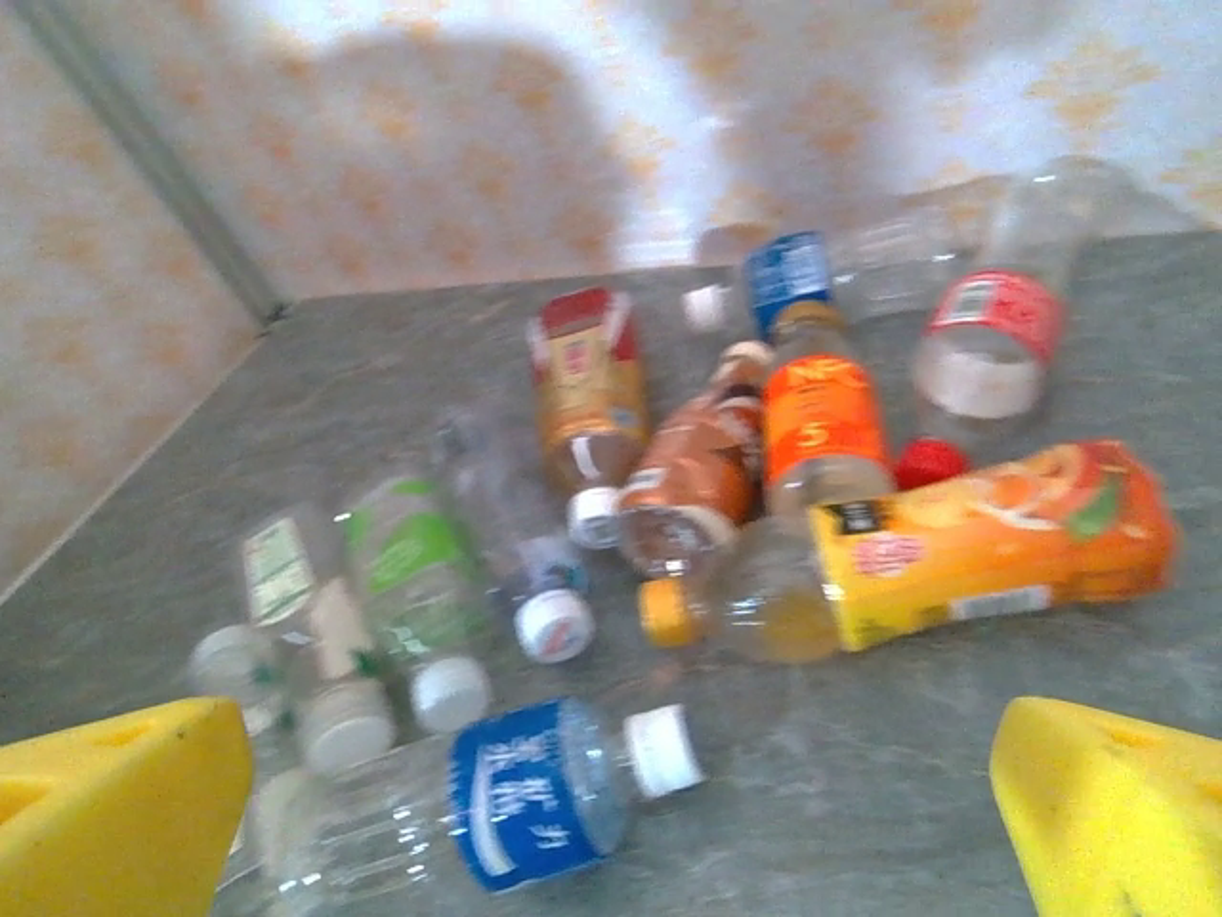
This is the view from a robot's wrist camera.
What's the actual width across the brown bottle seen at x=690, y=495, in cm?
5.7 cm.
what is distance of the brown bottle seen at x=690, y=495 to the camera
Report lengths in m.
0.341 m.
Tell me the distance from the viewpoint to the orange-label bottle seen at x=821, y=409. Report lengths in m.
0.354 m.
